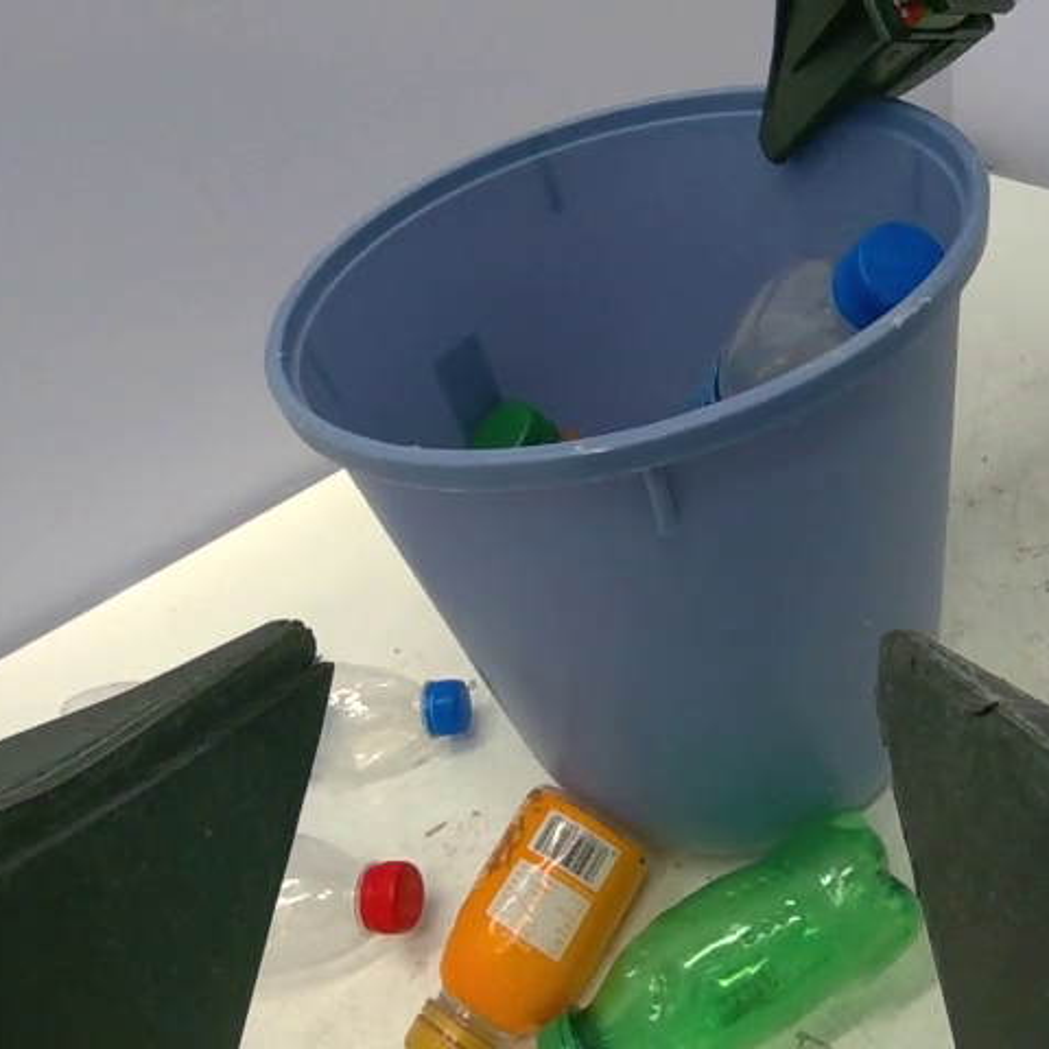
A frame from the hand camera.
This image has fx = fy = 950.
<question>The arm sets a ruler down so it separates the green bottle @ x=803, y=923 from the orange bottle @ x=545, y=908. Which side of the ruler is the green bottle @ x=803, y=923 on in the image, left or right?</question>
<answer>right</answer>
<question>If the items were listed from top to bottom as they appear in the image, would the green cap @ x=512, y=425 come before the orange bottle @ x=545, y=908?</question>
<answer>yes</answer>
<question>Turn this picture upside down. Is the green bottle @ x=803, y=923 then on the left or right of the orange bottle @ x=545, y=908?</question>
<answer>left</answer>
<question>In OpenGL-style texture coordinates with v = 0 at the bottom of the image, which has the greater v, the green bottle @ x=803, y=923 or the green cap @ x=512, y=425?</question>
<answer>the green cap</answer>
